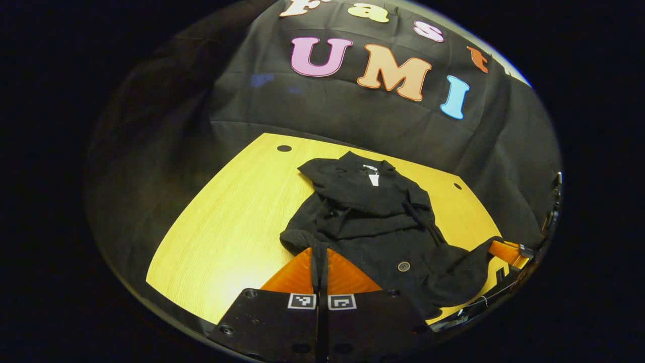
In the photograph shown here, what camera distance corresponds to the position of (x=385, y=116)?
67.0 centimetres

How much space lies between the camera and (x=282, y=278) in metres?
0.090

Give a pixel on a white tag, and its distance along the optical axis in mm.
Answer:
[373, 177], 450 mm

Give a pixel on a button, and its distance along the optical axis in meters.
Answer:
[403,265], 0.229 meters

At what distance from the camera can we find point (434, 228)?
30.0 cm

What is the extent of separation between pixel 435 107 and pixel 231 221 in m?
0.963

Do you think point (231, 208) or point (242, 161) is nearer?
point (231, 208)

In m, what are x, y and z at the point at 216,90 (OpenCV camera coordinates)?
(-0.586, -0.585, 0.593)

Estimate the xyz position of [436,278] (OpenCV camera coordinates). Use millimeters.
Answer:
(212, 202, 187)

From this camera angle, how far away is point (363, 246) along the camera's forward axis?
0.258 m

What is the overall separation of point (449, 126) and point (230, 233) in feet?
3.416

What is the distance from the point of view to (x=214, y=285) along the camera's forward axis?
15.3cm

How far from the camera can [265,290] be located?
6.6 centimetres

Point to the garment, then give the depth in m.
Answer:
(376,227), 0.290 m

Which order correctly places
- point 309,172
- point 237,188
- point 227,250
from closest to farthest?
point 227,250 < point 237,188 < point 309,172

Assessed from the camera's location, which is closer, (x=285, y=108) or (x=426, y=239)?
(x=426, y=239)

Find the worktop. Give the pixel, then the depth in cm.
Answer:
(227, 227), 25.2 cm

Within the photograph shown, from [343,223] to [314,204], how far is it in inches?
2.84

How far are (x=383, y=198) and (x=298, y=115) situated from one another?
0.628 metres

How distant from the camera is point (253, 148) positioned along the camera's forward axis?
518 mm

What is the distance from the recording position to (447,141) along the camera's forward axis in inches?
26.21
